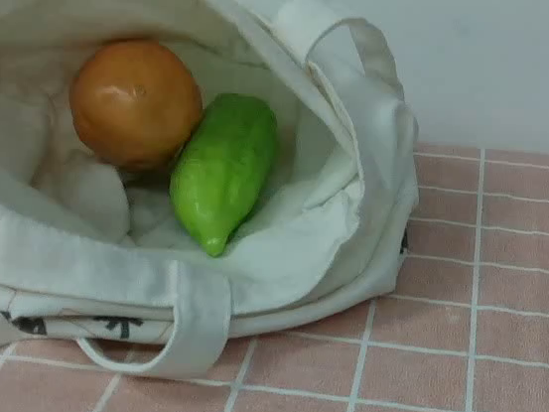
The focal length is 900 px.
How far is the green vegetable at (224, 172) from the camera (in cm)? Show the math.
Physical span ≈ 3.8 cm
Edges: (182, 151), (260, 190)
Span in the image = √((260 - 182)² + (190 - 151)²) = 87 px
Depth = focal length × physical span / span in the image = 900 × 3.8 / 87 = 39.3 cm
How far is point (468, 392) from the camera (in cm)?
35.3
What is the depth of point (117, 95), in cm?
38.3
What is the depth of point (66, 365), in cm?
33.8
